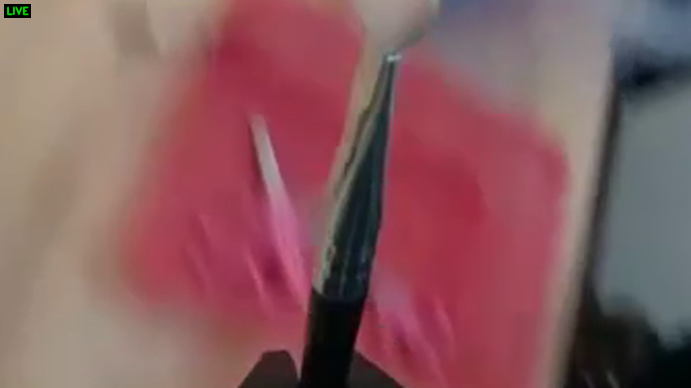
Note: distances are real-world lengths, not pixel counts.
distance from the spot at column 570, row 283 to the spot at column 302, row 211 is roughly 23.4 centimetres
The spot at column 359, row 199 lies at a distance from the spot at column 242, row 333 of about 31.7 centimetres.
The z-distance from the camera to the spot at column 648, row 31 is 41.3 centimetres.
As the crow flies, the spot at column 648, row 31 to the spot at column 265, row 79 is 22.3 centimetres.
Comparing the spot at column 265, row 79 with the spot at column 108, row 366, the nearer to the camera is the spot at column 108, row 366.
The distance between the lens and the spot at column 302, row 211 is 42.6 centimetres.
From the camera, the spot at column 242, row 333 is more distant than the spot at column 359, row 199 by 30.0 centimetres.
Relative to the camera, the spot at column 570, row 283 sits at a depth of 53.5 centimetres.
